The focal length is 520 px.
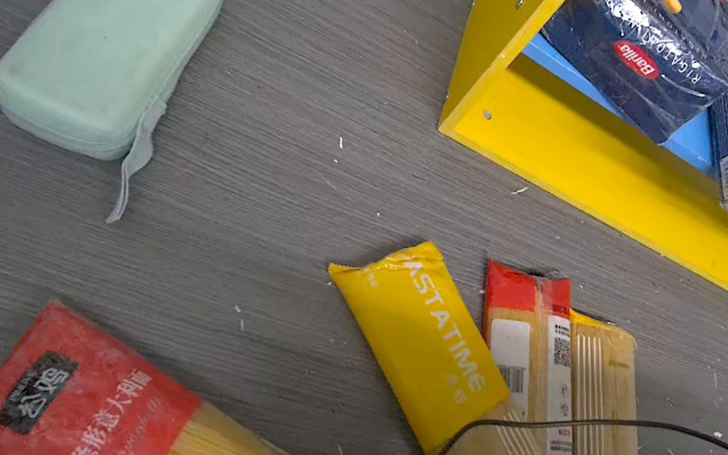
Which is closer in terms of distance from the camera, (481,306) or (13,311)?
(13,311)

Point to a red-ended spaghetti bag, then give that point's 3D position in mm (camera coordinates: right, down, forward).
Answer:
(74, 408), at (-158, 97, 330)

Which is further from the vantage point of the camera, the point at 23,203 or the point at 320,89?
the point at 320,89

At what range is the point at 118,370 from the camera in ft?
1.137

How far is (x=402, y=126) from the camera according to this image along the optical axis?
497mm

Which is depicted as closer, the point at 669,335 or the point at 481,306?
the point at 481,306

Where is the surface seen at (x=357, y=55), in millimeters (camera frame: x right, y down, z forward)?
(0, -151, 507)

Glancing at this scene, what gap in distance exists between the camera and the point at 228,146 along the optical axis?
0.440m

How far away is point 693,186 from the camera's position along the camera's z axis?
59.1cm

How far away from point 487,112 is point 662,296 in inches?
11.01

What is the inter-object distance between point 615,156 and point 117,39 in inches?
19.03

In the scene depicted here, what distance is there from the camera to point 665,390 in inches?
19.40

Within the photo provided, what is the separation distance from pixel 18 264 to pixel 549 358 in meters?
0.387

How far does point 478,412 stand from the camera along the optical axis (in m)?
0.383

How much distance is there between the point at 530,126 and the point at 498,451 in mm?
315

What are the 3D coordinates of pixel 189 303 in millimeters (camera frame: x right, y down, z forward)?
(-116, 50, 393)

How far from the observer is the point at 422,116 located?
19.98 inches

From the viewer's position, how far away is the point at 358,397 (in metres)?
0.406
